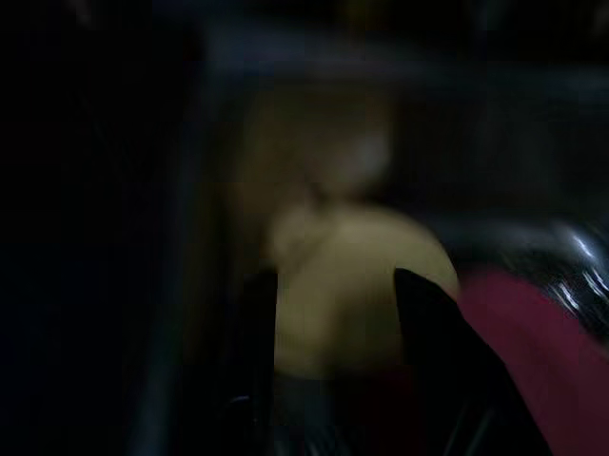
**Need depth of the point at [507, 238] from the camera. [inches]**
17.1

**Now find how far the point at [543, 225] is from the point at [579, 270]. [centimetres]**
6.0

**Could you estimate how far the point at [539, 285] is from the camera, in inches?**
15.3

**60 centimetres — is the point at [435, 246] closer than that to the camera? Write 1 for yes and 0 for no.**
1

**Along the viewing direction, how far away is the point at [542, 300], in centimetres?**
35.0

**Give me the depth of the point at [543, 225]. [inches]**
17.3

